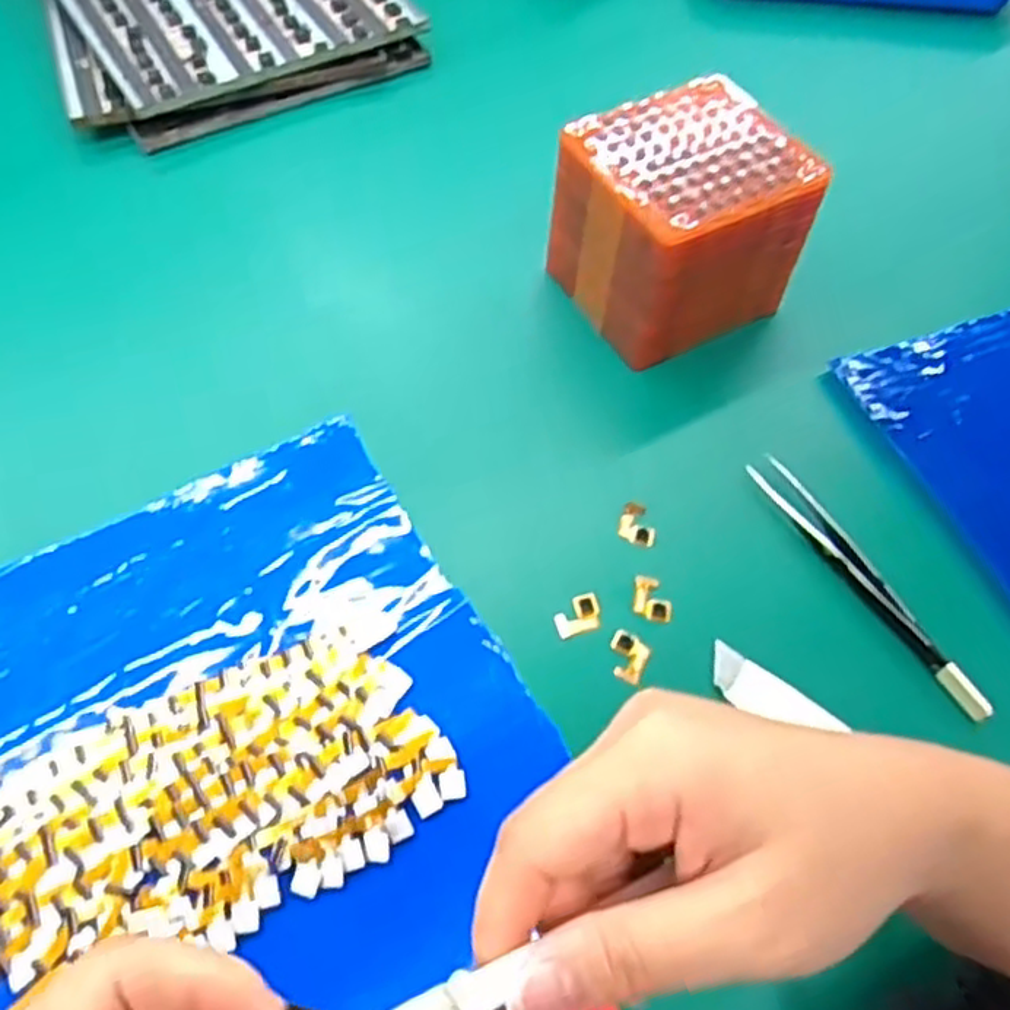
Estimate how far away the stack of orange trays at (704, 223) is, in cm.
41.0
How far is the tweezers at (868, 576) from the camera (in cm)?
35.0
